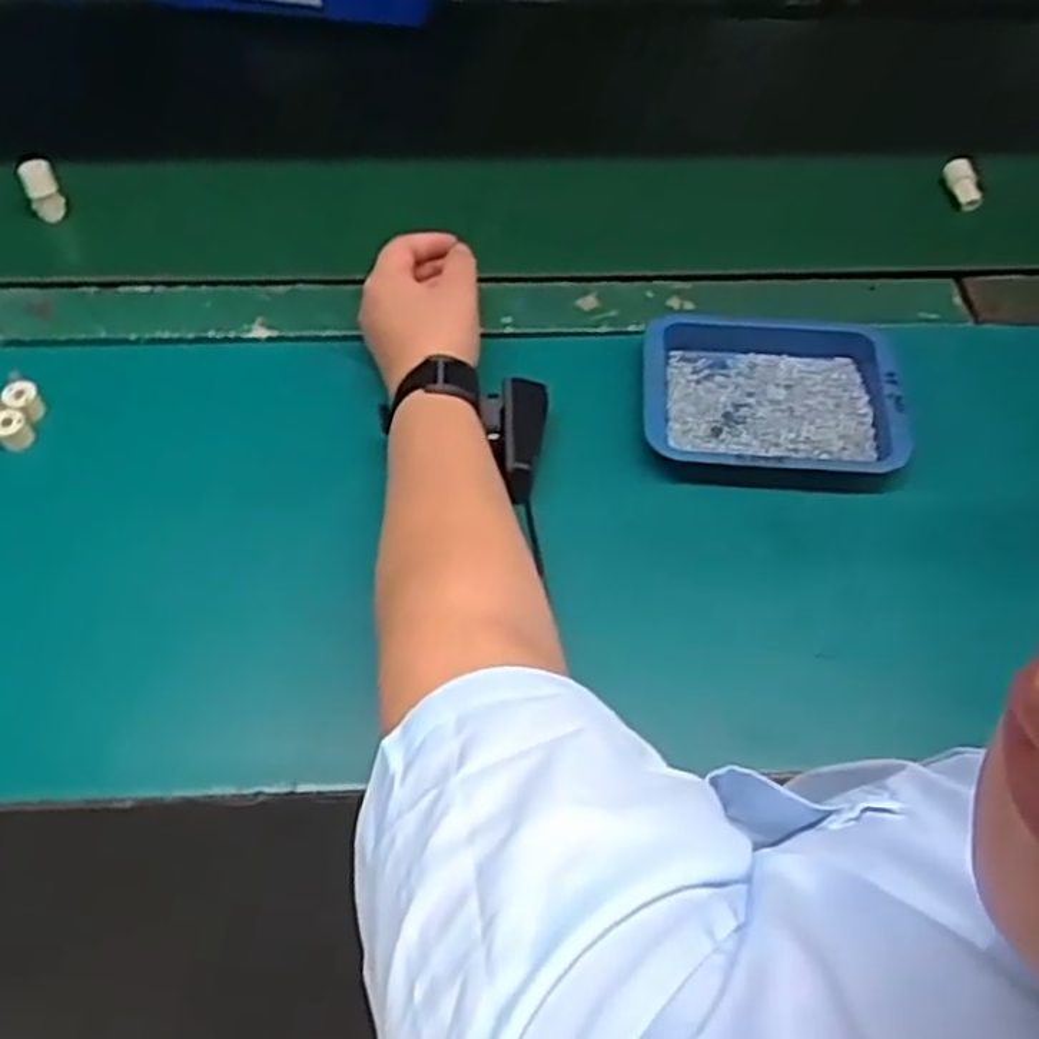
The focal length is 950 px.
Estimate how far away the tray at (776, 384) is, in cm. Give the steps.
Edges: (642, 386), (904, 403)
Actual span ≈ 16.7 cm
Apparent span = √((904 - 642)² + (403 - 386)²) = 263 px
Distance from the camera = focal length · actual span / apparent span = 950 · 16.7 / 263 = 60.3 cm
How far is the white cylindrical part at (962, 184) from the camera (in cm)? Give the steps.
Edges: (951, 160), (976, 209)
Actual span ≈ 4.3 cm
Apparent span = √((976 - 951)² + (209 - 160)²) = 55 px
Distance from the camera = focal length · actual span / apparent span = 950 · 4.3 / 55 = 74.3 cm
